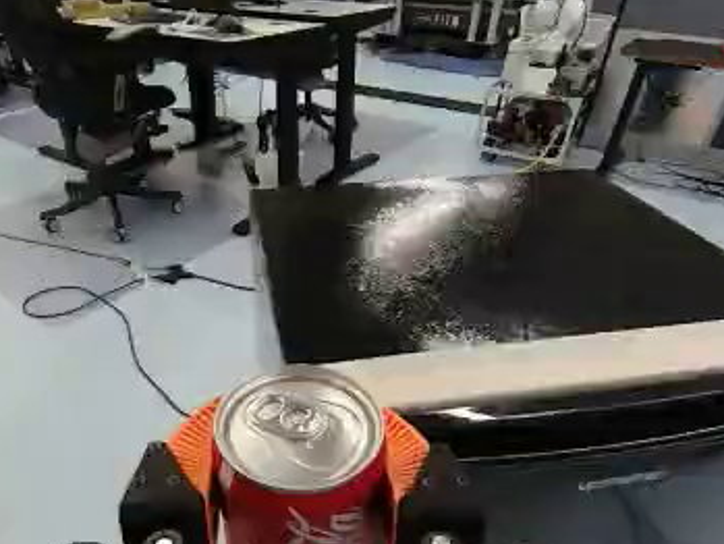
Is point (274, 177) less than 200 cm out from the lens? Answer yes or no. no
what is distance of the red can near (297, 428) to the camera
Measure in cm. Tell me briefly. Depth: 15.6 cm.
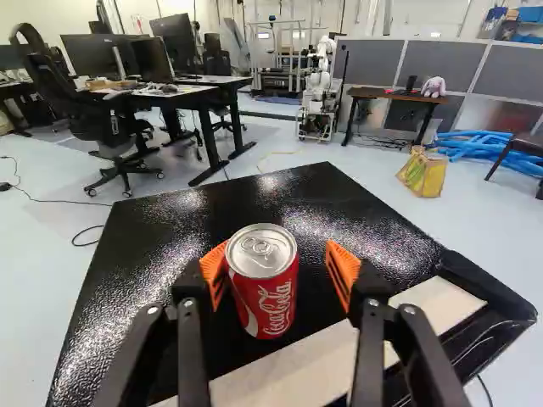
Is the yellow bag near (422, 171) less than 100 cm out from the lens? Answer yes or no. no
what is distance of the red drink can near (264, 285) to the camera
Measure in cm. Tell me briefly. Depth: 14.1 cm.
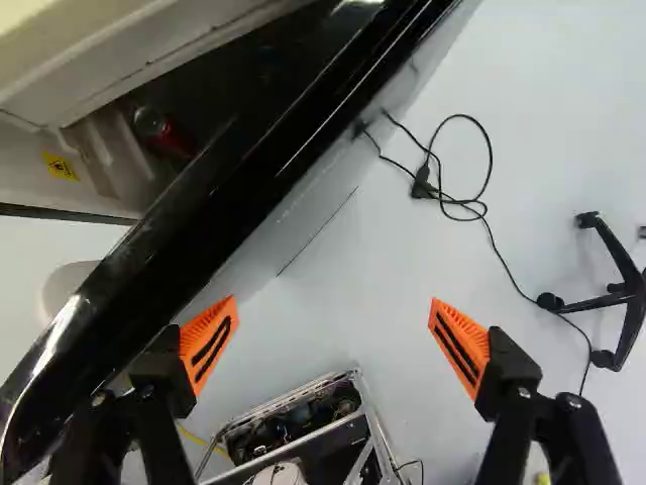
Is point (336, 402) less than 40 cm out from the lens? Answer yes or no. no
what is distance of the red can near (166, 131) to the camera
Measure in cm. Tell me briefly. Depth: 38.7 cm.
